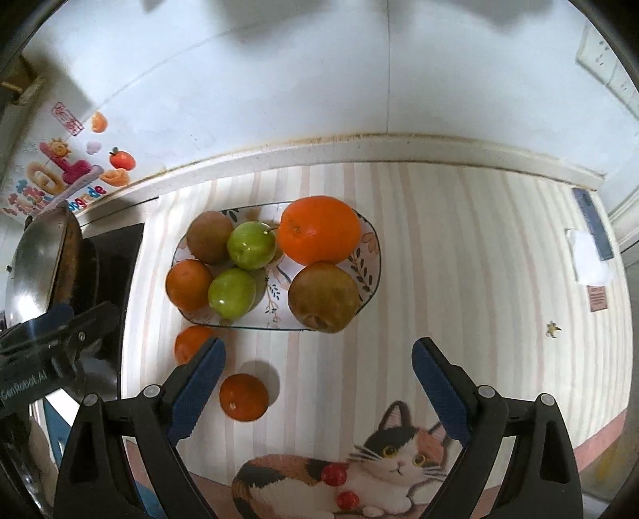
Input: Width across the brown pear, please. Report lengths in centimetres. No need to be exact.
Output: approx. 6 centimeters
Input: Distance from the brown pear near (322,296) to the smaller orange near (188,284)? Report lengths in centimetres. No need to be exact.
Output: approx. 16 centimeters
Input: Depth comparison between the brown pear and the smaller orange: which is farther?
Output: the smaller orange
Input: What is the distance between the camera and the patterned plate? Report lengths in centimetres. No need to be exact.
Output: approx. 27 centimeters
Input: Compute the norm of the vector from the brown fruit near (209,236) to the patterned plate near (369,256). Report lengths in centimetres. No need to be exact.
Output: approx. 18 centimeters
